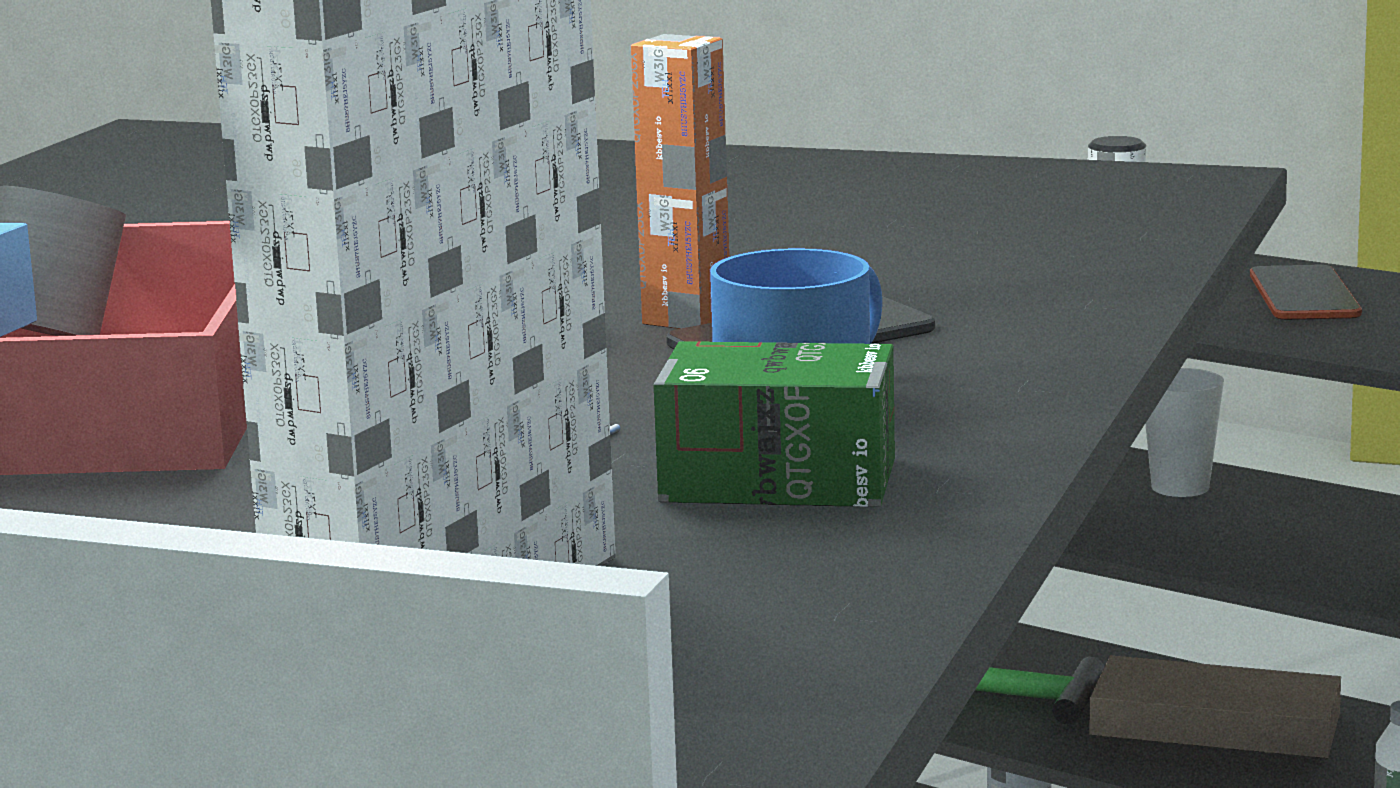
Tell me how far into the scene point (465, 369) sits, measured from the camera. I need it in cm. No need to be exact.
122 cm
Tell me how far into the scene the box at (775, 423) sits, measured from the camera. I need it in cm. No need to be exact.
141 cm
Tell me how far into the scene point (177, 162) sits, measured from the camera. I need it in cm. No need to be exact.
226 cm
